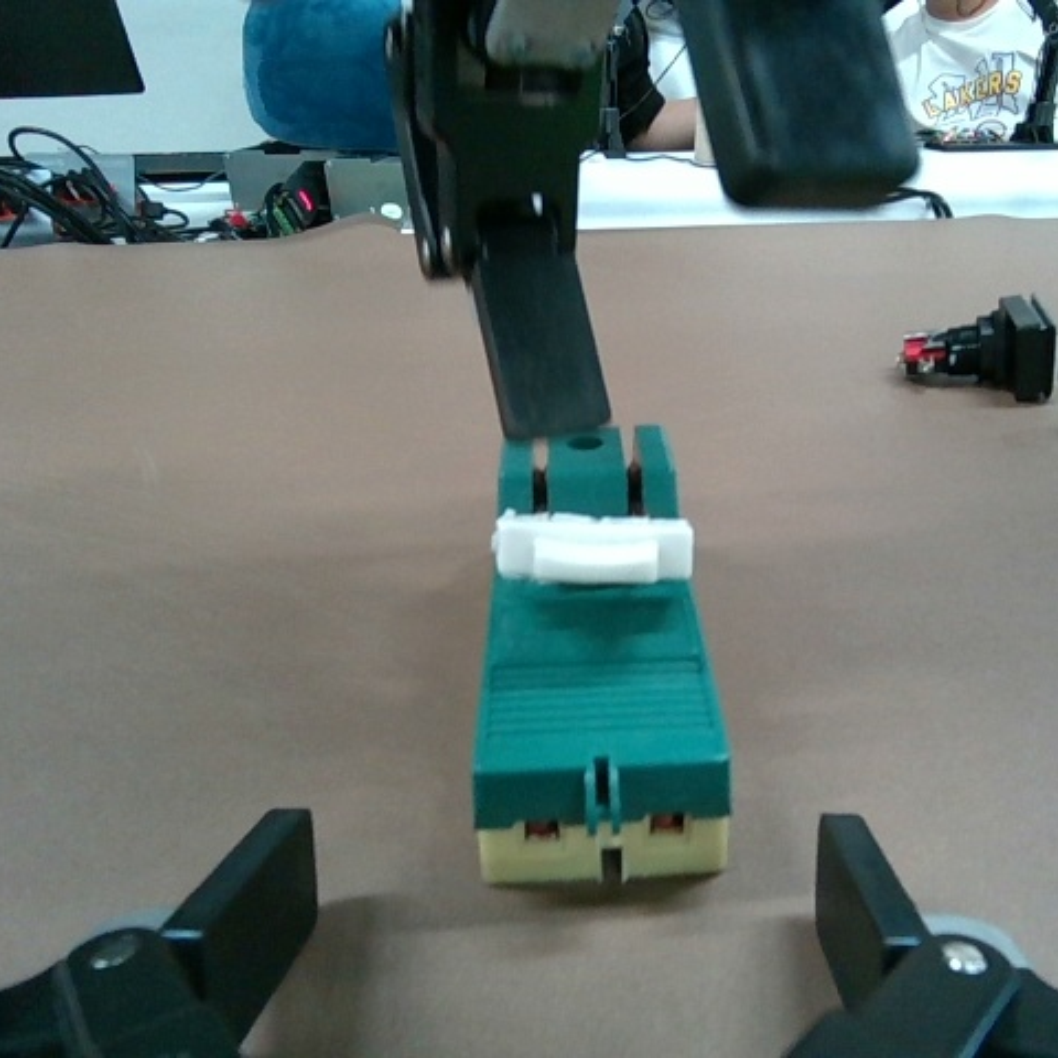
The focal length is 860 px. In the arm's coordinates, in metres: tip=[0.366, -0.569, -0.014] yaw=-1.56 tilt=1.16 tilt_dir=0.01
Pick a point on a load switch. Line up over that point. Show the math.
Load switch: at (602, 664)
Spot straight below the gripper: (566, 861)
Error right in the picture ≈ 0.007 m
Error up in the picture ≈ 0.016 m
Picture right, in the arm's axes = (cos(yaw), sin(yaw)) = (cos(-1.56), sin(-1.56)) = (0.011, -1.000)
Picture up, in the arm's axes = (-sin(yaw), cos(yaw)) = (1.000, 0.011)
Move = error right × picture right + error up × picture up = 0.007 × (0.011, -1.000) + 0.016 × (1.000, 0.011) = (0.016, -0.007) m
New position = tip + move = (0.366, -0.569) + (0.016, -0.007) = (0.382, -0.576) m
Distance to move = √(0.016² + (-0.007)²) = 0.017 m
Lined up before the move (within 0.02 m)? 0.017 < 0.02, so yes
